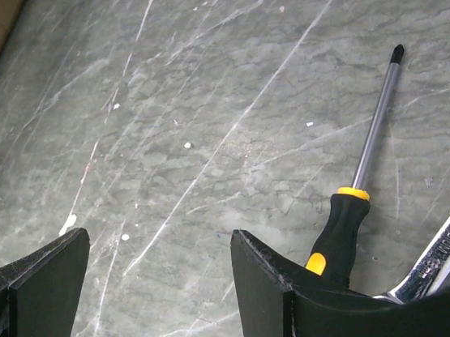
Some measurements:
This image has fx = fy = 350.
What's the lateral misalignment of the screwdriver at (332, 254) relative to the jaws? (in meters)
Estimate: 0.090 m right.

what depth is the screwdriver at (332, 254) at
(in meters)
Roughly 0.186 m from the viewpoint.

